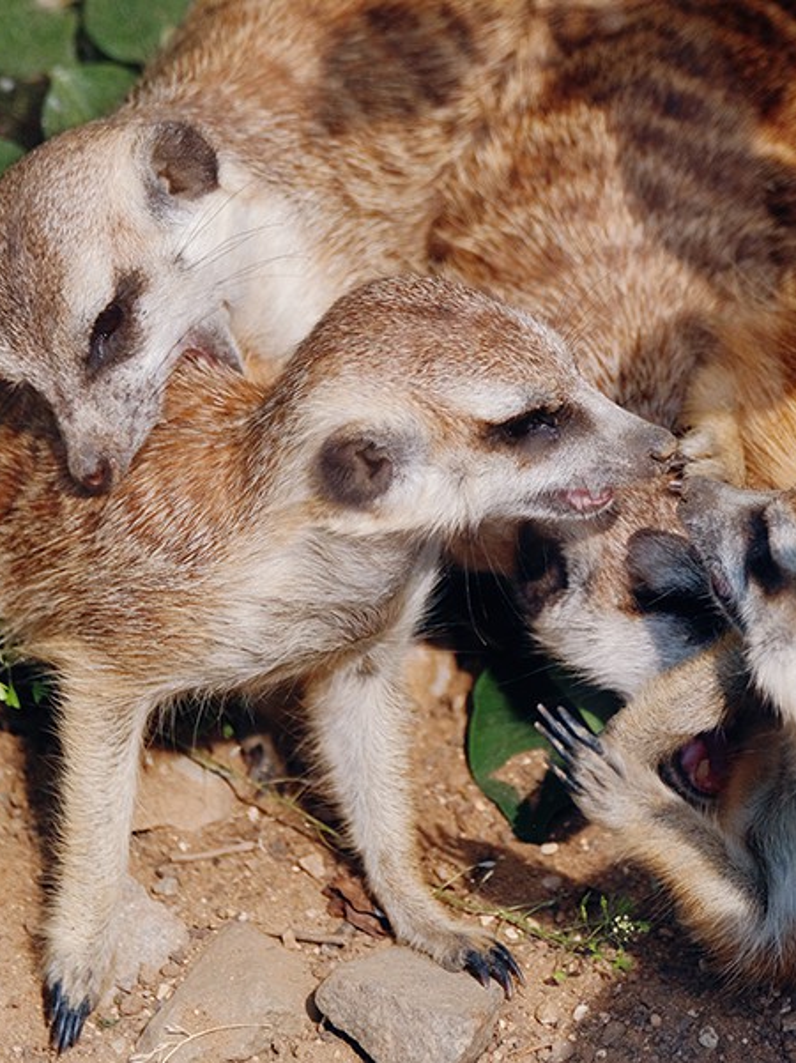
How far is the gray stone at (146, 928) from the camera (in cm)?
287.9
